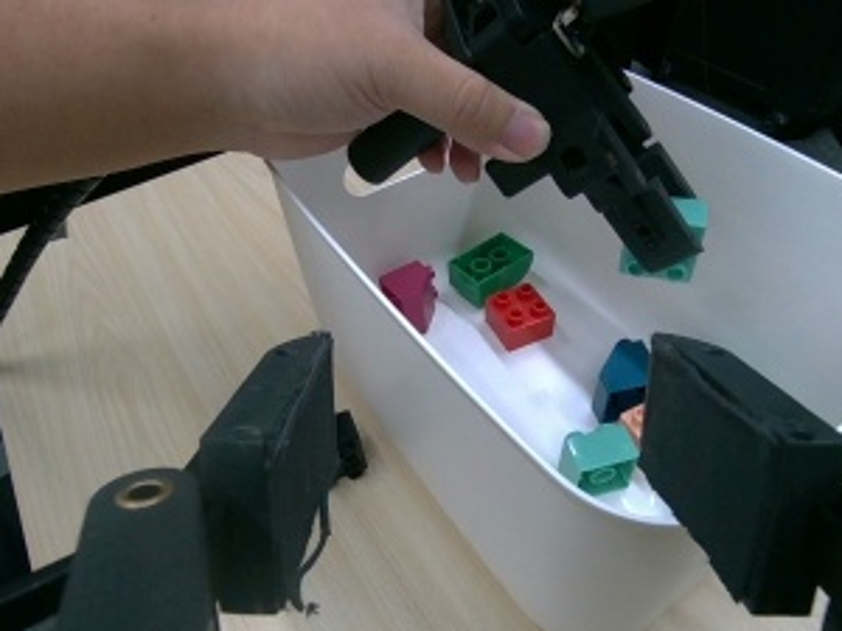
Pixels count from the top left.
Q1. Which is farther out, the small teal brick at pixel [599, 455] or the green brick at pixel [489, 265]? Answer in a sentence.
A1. Between the green brick at pixel [489, 265] and the small teal brick at pixel [599, 455], the one that lies farther from the camera is the green brick.

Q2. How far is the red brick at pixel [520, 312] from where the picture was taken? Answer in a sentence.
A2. Along the camera's viewing axis, the red brick at pixel [520, 312] is 36.3 centimetres out.

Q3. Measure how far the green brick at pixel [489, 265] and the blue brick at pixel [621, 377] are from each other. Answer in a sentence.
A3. A straight line from the green brick at pixel [489, 265] to the blue brick at pixel [621, 377] would be 11.7 centimetres long.

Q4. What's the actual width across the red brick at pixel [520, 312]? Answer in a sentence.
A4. Side to side, the width of the red brick at pixel [520, 312] is about 3.6 centimetres.

